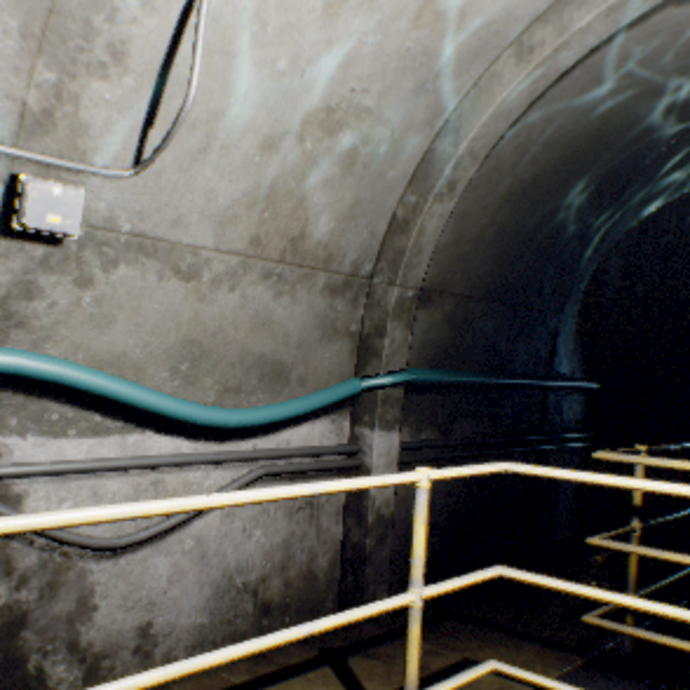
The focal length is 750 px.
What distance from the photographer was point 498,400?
21.4ft

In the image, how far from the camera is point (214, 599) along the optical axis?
4.09 m

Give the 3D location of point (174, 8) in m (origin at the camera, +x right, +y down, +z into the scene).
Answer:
(-0.73, -1.38, 3.16)

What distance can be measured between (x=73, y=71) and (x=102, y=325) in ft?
3.62

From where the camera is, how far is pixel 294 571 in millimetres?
4611

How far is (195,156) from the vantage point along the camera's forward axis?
363 centimetres

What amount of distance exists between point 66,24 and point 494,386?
13.9 feet

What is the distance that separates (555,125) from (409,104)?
4.64ft

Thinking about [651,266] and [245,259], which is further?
[651,266]

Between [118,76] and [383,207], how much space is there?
2032 mm

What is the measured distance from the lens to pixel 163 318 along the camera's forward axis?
12.2 ft

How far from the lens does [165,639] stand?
3.82m

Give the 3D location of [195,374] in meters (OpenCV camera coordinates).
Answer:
(-0.82, 0.17, 3.93)

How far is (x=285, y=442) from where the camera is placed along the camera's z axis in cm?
451

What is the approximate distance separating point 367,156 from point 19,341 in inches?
89.6

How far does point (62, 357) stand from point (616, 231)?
538 cm

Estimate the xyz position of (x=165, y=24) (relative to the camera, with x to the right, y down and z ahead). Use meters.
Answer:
(-0.77, -1.33, 3.18)

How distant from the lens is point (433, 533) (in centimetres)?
584

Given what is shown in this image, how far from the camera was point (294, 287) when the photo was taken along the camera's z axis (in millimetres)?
4440
